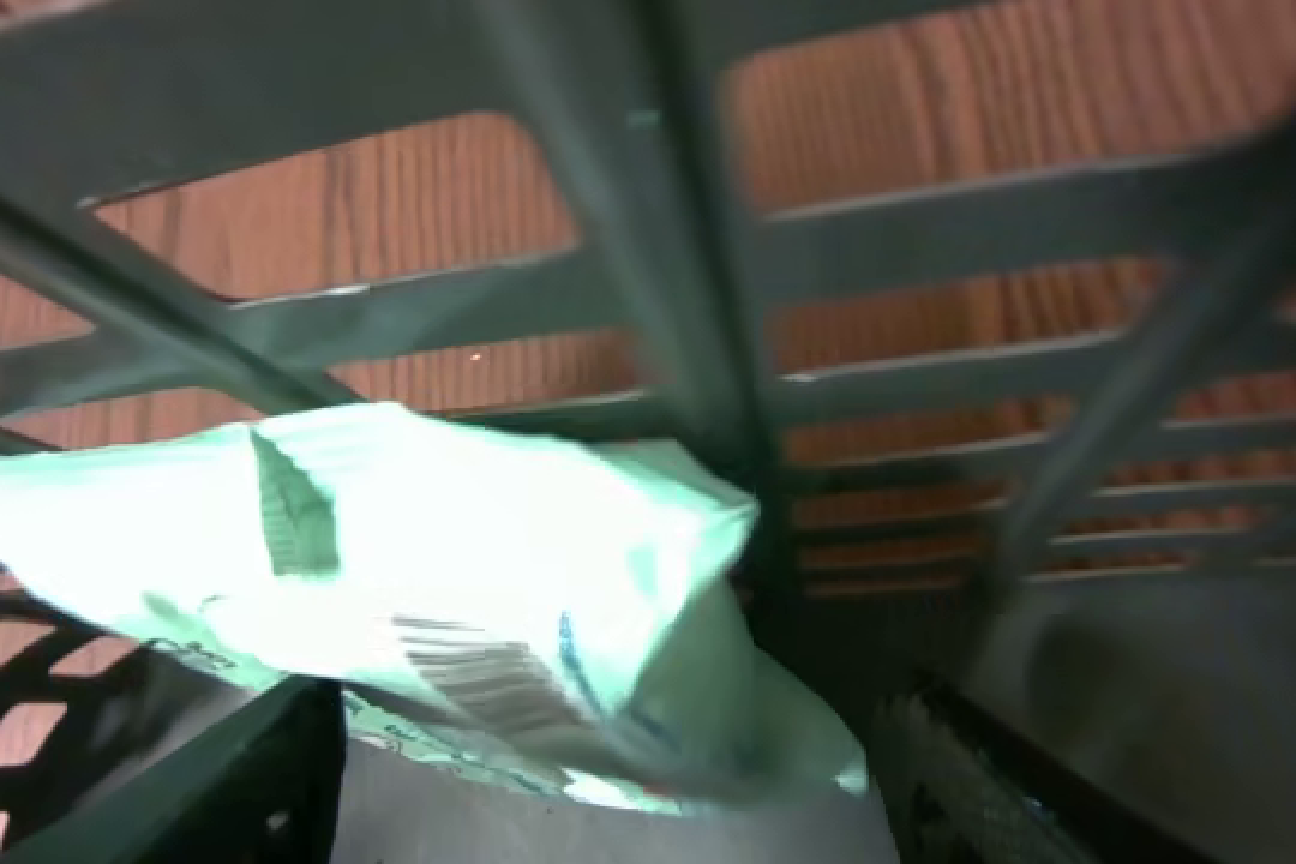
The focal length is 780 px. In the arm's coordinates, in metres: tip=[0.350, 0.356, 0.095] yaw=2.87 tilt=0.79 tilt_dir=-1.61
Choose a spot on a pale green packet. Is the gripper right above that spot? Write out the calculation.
Pale green packet: pixel (385, 577)
Going straight down, the gripper lands at: (597, 709)
Gap right in the image ~ -0.008 m
Gap up in the image ~ 0.011 m
Image right, in the arm's axes = (cos(yaw), sin(yaw)) = (cos(2.87), sin(2.87)) = (-0.963, 0.268)
Image up, in the arm's axes = (-sin(yaw), cos(yaw)) = (-0.268, -0.963)
Move = gap right * image right + gap up * image up = -0.008 * (-0.963, 0.268) + 0.011 * (-0.268, -0.963) = (0.005, -0.013) m
Goal = tip + move = (0.350, 0.356) + (0.005, -0.013) = (0.355, 0.343) m
Distance to move = sqrt(0.005**2 + (-0.013)**2) = 0.014 m
Lined up (within 0.02 m)? 0.014 < 0.02, so yes
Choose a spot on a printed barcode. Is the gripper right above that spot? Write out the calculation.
Printed barcode: pixel (481, 678)
Going straight down, the gripper lands at: (597, 709)
Gap right in the image ~ -0.002 m
Gap up in the image ~ 0.004 m
Image right, in the arm's axes = (cos(yaw), sin(yaw)) = (cos(2.87), sin(2.87)) = (-0.963, 0.268)
Image up, in the arm's axes = (-sin(yaw), cos(yaw)) = (-0.268, -0.963)
Move = gap right * image right + gap up * image up = -0.002 * (-0.963, 0.268) + 0.004 * (-0.268, -0.963) = (0.001, -0.004) m
Goal = tip + move = (0.350, 0.356) + (0.001, -0.004) = (0.351, 0.352) m
Distance to move = sqrt(0.001**2 + (-0.004)**2) = 0.004 m
Lined up (within 0.02 m)? 0.004 < 0.02, so yes
